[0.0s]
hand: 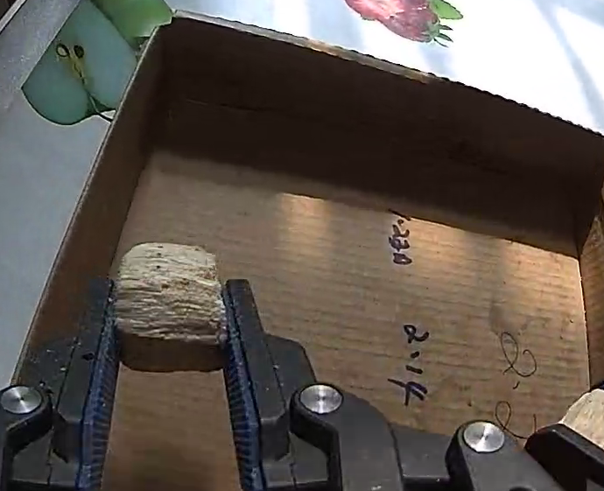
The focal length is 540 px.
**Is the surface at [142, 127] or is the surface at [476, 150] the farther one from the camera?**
surface at [476, 150]

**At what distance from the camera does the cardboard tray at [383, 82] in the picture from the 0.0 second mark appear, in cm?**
19.5

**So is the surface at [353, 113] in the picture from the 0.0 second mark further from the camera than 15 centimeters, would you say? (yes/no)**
yes

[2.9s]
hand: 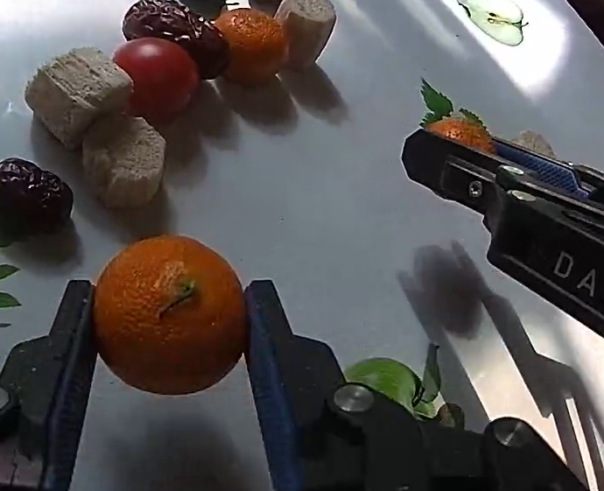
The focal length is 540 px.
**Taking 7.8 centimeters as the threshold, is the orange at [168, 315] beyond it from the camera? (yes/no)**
yes

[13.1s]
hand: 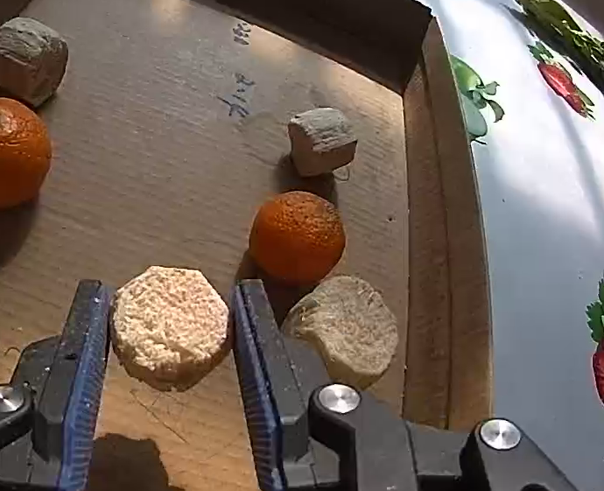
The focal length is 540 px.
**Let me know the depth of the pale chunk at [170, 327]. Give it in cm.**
11.4

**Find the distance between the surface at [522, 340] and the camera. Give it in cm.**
23.7

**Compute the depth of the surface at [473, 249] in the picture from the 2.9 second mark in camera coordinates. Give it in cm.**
24.2

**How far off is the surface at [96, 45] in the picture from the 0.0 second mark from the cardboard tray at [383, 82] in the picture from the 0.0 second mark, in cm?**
11.2

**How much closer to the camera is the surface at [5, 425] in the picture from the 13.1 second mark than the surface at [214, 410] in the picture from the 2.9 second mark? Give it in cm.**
8.3

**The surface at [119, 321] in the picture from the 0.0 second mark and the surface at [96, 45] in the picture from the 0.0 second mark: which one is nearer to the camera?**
surface at [119, 321] in the picture from the 0.0 second mark

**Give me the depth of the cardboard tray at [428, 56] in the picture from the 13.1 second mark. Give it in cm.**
27.4

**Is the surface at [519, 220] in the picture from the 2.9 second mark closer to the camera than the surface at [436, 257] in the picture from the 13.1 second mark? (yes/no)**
yes

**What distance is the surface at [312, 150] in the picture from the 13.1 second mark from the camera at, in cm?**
20.1

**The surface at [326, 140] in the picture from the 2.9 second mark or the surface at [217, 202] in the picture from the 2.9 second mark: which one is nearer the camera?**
surface at [217, 202] in the picture from the 2.9 second mark

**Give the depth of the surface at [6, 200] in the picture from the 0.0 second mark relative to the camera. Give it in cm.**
14.9

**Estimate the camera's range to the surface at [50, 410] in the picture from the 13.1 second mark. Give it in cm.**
7.5

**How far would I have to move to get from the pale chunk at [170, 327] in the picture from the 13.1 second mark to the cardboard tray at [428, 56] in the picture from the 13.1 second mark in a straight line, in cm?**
22.2

